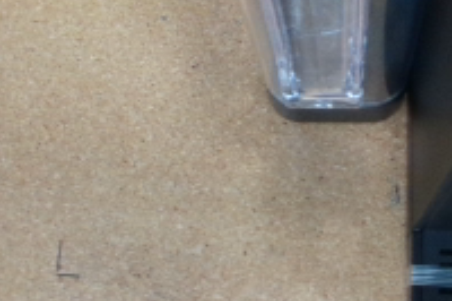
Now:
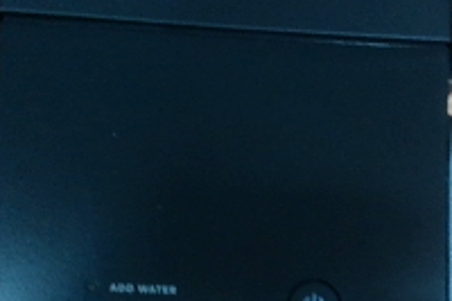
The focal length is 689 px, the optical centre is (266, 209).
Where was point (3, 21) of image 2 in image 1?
out of view
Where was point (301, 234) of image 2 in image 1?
out of view
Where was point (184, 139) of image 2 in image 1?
out of view
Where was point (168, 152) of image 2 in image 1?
out of view
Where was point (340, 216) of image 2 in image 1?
out of view
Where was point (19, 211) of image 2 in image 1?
out of view
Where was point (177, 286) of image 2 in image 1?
out of view
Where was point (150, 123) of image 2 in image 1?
out of view
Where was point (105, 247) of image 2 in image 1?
out of view
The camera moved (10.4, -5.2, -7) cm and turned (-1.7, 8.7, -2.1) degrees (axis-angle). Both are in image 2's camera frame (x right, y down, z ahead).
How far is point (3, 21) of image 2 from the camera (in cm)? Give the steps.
Same point in image 1: out of view, so can't triangulate
Depth ~ 16.4 cm
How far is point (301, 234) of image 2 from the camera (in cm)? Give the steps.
Same point in image 1: out of view, so can't triangulate
Depth ~ 15.9 cm
